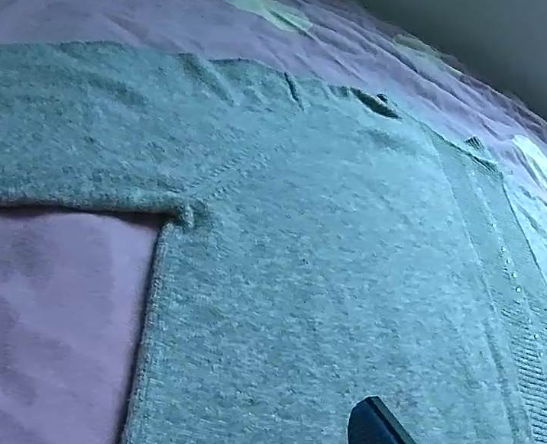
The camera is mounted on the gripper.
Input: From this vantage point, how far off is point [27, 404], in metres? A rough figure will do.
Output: 0.12
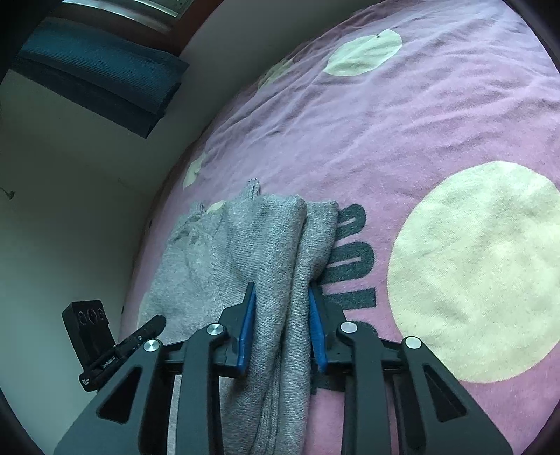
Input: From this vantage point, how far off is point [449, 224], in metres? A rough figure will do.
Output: 0.08
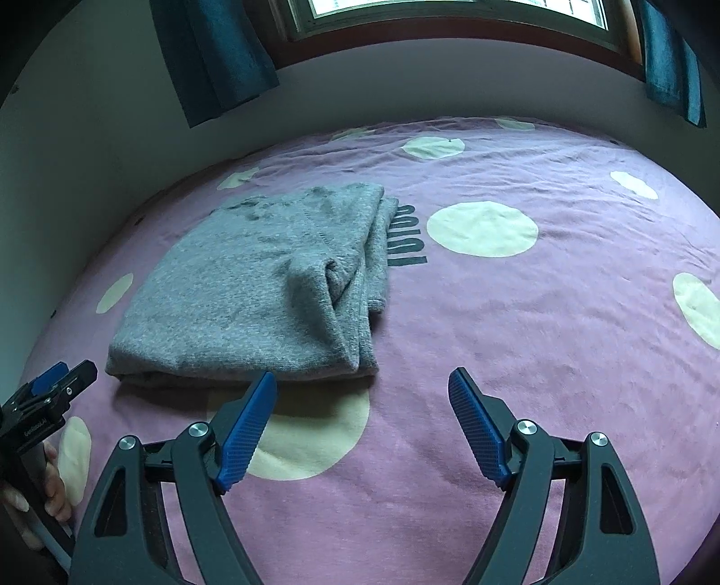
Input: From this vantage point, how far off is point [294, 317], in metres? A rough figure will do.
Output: 0.17
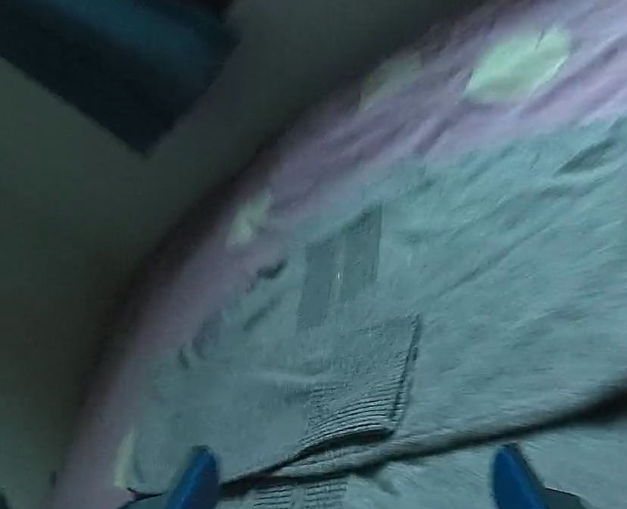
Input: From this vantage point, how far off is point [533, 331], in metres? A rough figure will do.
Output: 0.20
